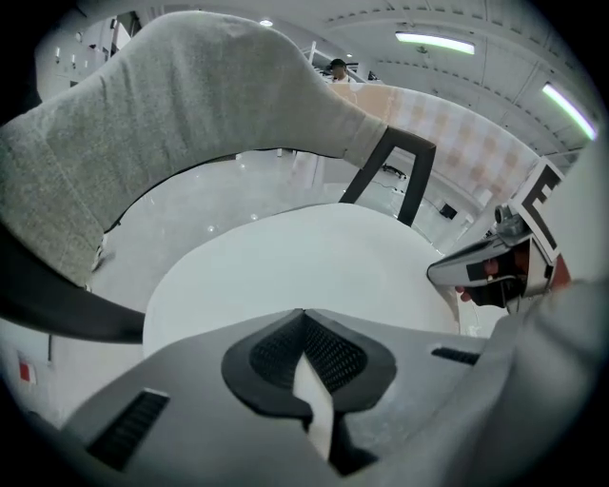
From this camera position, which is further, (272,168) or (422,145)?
(272,168)

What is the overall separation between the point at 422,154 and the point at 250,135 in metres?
0.325

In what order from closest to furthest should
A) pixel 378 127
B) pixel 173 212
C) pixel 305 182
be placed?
pixel 378 127 < pixel 305 182 < pixel 173 212

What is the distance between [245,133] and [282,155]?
91.99 inches

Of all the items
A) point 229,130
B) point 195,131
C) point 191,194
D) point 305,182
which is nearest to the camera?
point 195,131

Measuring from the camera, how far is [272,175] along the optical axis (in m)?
1.511

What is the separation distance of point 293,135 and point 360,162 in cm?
15.5

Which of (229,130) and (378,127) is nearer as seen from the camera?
(229,130)

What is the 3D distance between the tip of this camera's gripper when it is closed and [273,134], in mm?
289

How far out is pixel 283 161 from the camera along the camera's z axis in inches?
76.52

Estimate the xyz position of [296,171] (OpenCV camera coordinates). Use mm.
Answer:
(-34, -367, 717)

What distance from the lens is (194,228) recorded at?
806mm

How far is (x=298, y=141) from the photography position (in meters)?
0.262

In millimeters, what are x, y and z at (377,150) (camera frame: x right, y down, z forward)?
(158, -192, 256)

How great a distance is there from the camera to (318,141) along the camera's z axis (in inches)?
10.59

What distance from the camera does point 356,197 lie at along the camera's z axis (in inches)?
13.58

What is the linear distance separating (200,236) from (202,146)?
0.787m

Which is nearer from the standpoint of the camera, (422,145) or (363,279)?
(363,279)

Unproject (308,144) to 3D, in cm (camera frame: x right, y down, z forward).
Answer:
(1.3, -20.6, 27.2)

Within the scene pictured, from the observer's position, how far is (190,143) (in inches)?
5.59

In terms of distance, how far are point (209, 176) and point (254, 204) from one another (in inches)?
31.82

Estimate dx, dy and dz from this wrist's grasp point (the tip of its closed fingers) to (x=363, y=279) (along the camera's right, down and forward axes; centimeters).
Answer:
(6.2, -0.8, 4.8)

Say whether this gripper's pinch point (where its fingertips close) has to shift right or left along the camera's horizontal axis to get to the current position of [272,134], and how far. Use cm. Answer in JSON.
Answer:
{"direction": "left", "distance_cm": 6.5}

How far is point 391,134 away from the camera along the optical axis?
0.732ft

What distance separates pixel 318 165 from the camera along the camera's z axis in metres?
0.685

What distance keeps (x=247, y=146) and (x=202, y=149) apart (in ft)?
0.275
